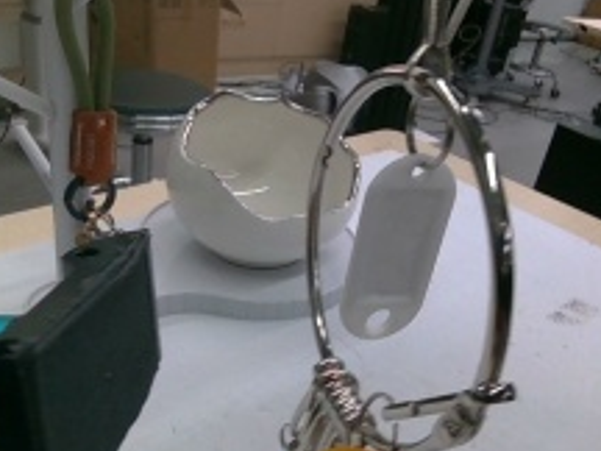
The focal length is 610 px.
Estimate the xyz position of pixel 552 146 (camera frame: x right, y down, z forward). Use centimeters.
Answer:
(89.4, -28.1, 210.5)

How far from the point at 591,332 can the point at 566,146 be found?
179.0 centimetres

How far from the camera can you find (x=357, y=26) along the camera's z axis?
325.9cm

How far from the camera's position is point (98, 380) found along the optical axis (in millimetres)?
77

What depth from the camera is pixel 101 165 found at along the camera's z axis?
30.8cm

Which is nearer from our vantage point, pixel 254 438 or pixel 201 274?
pixel 254 438

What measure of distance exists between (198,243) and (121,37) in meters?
2.13

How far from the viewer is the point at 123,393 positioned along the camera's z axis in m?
0.09

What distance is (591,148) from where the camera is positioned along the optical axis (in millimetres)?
1977

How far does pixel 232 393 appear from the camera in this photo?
33.8 centimetres

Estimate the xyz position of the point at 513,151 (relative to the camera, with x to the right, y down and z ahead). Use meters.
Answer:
(1.020, -0.352, 2.852)

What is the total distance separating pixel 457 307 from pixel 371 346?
0.09 m

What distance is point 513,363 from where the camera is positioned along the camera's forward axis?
399mm

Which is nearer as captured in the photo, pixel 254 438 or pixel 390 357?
pixel 254 438

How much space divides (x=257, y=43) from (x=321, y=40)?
1.476ft

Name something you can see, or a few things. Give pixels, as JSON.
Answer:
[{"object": "key ring", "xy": [421, 238]}]

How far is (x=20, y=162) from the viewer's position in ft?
6.46

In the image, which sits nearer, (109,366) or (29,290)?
(109,366)
